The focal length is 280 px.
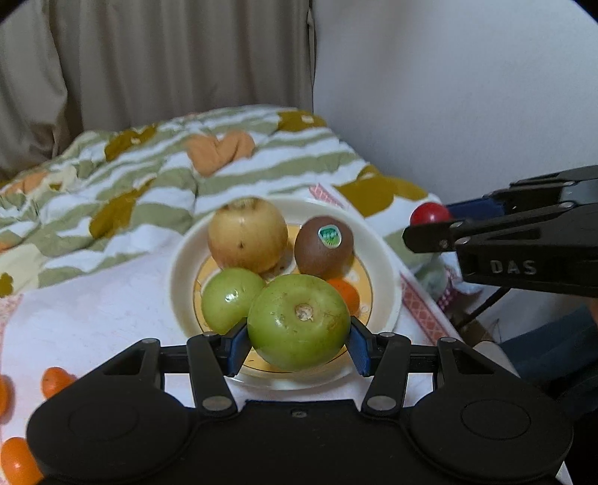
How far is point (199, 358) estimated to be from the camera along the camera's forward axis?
8.7 cm

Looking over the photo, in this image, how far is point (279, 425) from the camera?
0.055 meters

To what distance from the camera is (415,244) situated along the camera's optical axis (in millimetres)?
163

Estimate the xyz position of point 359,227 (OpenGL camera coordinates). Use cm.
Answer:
(5.9, 3.3, -27.3)

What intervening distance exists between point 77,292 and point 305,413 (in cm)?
30.6

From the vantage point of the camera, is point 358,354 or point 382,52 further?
point 382,52

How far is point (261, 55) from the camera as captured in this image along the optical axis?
1.043 meters

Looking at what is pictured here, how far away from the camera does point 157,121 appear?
42.02 inches

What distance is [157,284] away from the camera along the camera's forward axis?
0.251 metres

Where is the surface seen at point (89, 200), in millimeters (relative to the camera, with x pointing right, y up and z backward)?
(-577, 164, -596)

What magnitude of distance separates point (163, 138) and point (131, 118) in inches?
16.33

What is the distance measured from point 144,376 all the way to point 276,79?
4.697ft

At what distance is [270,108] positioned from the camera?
3.504 ft

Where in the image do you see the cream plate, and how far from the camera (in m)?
[179,261], 0.235 m

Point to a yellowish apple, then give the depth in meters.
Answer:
[247,235], 0.223 meters

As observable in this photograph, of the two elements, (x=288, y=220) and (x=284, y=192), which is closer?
(x=288, y=220)

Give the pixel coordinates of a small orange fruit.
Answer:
(346,295)

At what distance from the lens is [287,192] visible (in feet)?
2.079

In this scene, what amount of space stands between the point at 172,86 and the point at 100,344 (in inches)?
47.81

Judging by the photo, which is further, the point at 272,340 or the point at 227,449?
the point at 272,340

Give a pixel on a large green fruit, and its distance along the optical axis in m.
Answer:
[299, 323], 0.122 m
